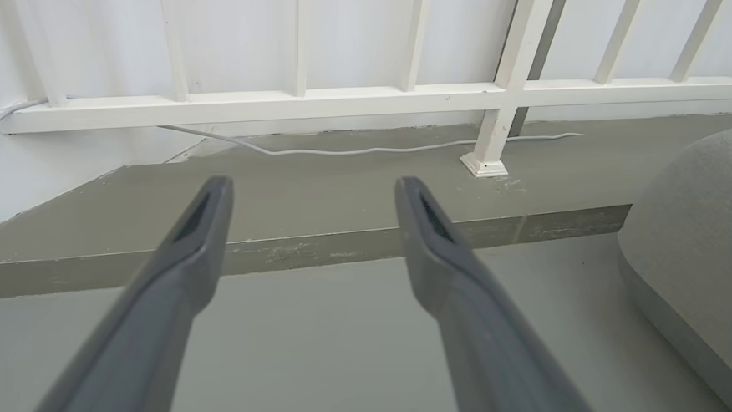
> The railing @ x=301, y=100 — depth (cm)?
65.9
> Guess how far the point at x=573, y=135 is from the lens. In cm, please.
107.2
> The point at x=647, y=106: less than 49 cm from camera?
no
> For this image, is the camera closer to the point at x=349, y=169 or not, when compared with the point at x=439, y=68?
yes
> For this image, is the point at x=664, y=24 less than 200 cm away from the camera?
yes
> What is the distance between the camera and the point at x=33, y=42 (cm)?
48.3
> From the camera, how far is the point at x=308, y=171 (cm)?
82.2
